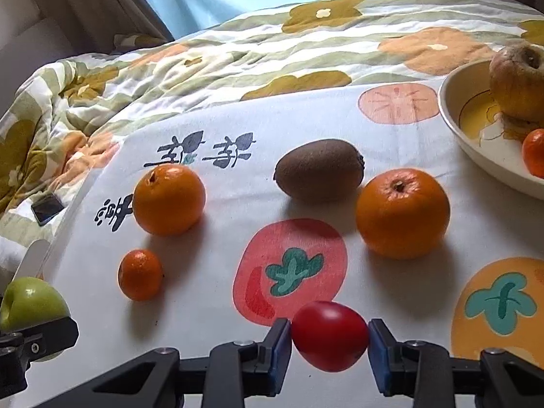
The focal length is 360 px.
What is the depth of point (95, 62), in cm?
114.3
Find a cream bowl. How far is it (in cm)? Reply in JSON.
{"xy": [476, 156], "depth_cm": 23.8}
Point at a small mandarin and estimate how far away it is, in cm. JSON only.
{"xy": [140, 274], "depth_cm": 22.9}
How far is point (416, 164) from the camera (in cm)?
27.9
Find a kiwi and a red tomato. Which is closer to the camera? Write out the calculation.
Kiwi: at (319, 170), depth ≈ 25.3 cm
Red tomato: at (329, 335), depth ≈ 12.9 cm
Comparison: 12.9 < 25.3
Answer: red tomato
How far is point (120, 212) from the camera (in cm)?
31.6
